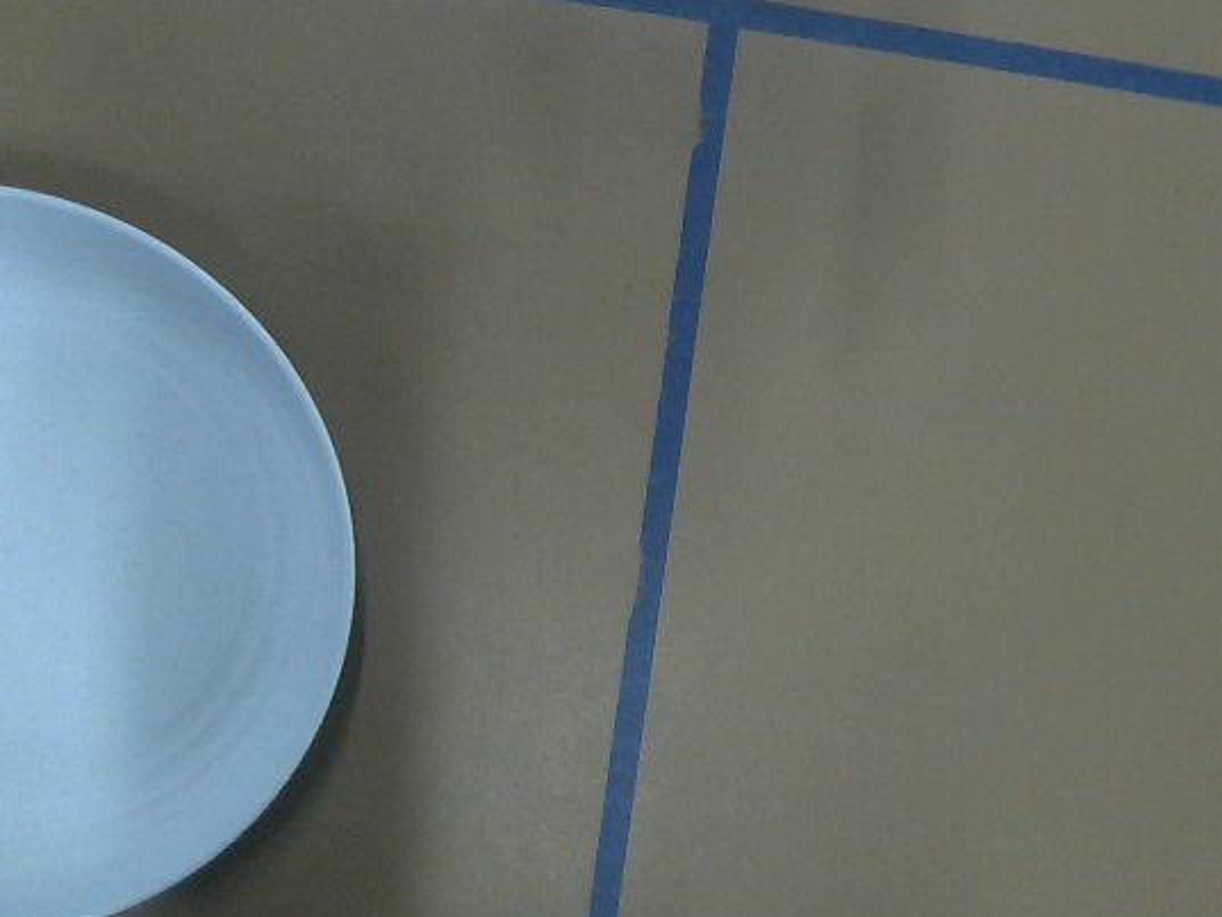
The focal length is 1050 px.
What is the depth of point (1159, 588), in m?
0.38
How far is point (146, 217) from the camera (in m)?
0.34
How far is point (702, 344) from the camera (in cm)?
35.7
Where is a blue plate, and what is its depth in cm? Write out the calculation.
Position in the image: (151, 547)
Endpoints: (150, 237), (150, 895)
Size in pixels = 895 − 237 = 658 px
Real size ≈ 20.3 cm
Depth = focal length × real size / size in pixels = 1050 × 20.3 / 658 = 32.4 cm
